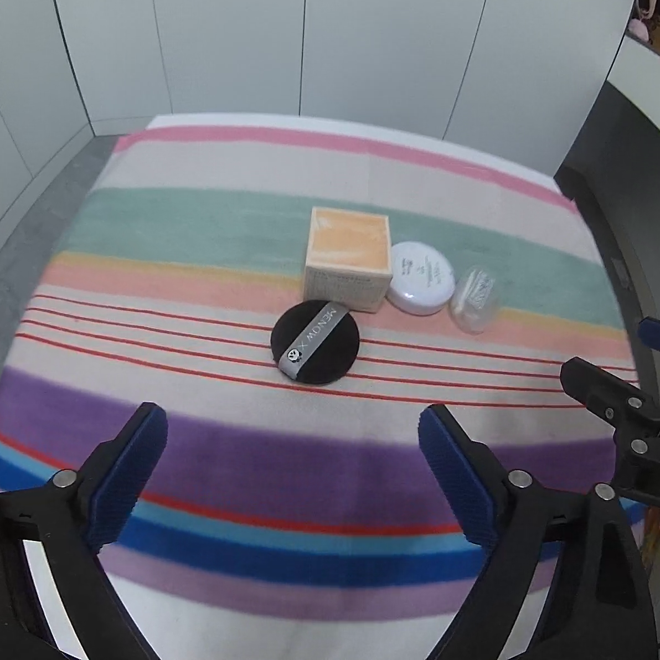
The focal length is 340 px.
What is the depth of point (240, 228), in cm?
26.1
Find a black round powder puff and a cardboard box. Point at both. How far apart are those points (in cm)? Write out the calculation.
Black round powder puff: pixel (333, 359), depth ≈ 19.6 cm
Cardboard box: pixel (348, 268), depth ≈ 19.1 cm
Offset in the image plane ≈ 5.3 cm
Depth offset = 19.6 − 19.1 = 0.5 cm
Straight-line distance = √(offset in the image plane² + depth offset²) = √(5.3² + 0.5²) = 5.3 cm
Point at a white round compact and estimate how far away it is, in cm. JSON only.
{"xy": [422, 286], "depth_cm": 21.9}
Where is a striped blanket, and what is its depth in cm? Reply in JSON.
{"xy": [293, 523], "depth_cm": 16.1}
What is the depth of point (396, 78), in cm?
78.0
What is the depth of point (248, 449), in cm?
18.1
